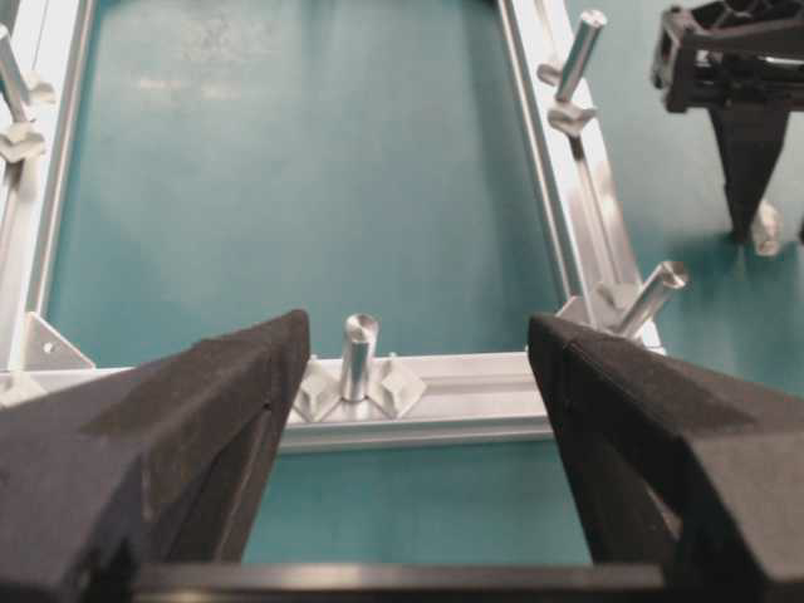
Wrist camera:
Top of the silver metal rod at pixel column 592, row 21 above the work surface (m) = 0.085
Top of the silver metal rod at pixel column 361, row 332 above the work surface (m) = 0.082
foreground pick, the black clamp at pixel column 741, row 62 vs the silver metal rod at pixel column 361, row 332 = silver metal rod
